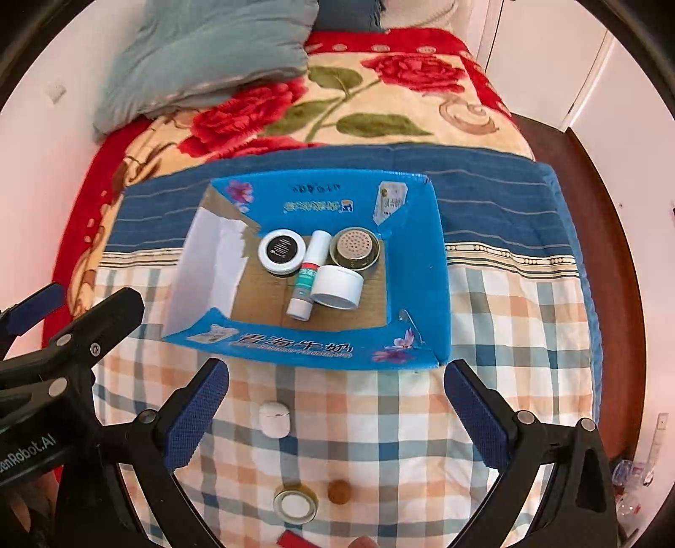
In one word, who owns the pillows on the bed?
Unknown

What's the z-distance of the spot at [221, 265] from the camera?
15.0 in

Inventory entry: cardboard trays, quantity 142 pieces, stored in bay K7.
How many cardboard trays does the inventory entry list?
The entry lists 142 pieces.

How much distance separates the camera from the point at [282, 251]?
15.1 in

Range to the spot at [404, 449]?
11.9 in

distance camera the small white case at [274, 418]
12.9 in

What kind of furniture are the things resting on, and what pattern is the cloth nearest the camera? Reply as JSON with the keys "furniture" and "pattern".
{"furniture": "bed", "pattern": "plaid"}

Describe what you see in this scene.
A blue cardboard box holding a few small containers and a tube sits on a bed covered with plaid and floral fabric. Several small items, including a white case and a brown ball, lie on the cloth in front of it. Black gripper parts reach in from the edges, and there are pillows at the far end.

